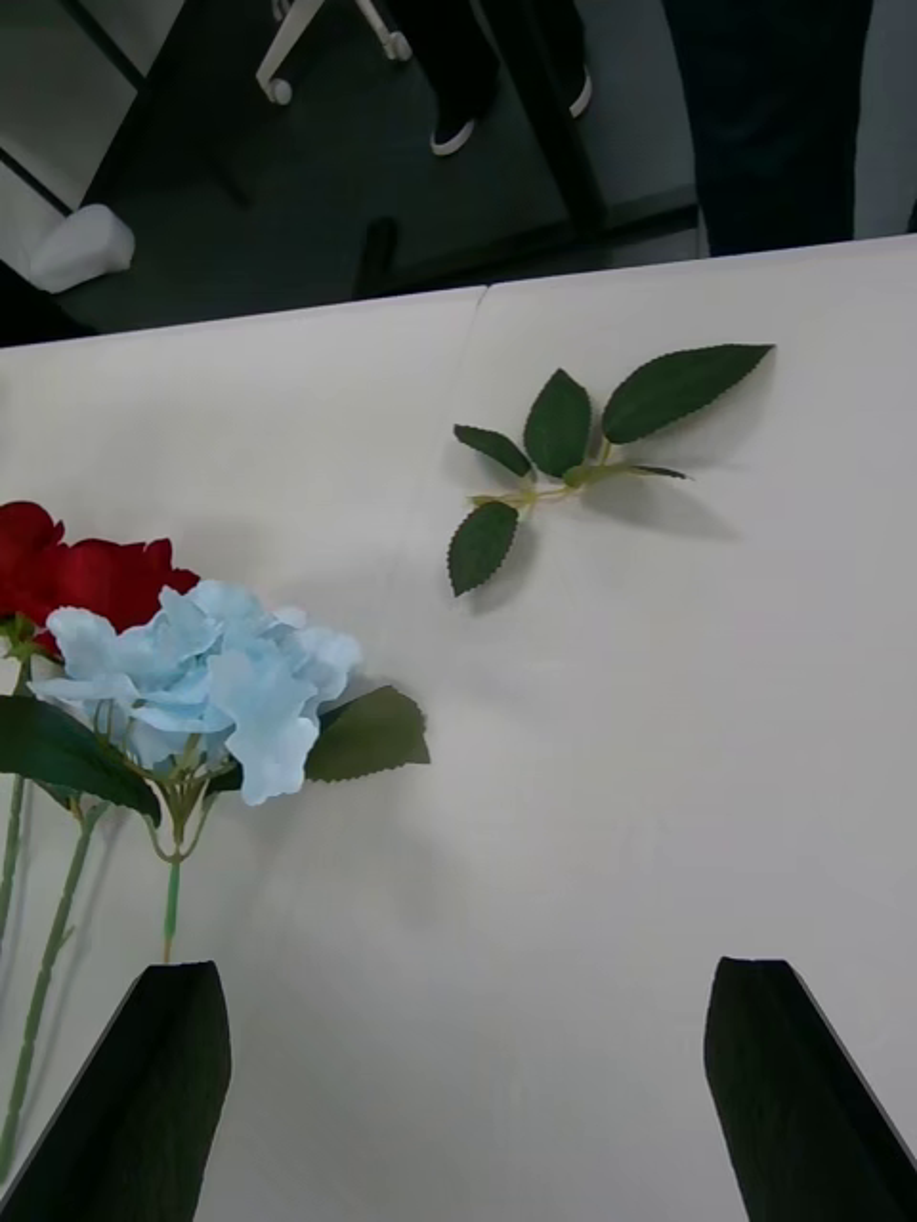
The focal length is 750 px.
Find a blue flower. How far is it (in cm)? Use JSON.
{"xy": [214, 663], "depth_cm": 28.6}
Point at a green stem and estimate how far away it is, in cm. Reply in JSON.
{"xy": [90, 821], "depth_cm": 39.1}
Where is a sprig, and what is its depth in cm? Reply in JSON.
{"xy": [558, 430], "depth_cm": 33.1}
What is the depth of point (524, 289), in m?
0.39
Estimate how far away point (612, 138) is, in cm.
138.4
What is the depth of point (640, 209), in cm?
128.4
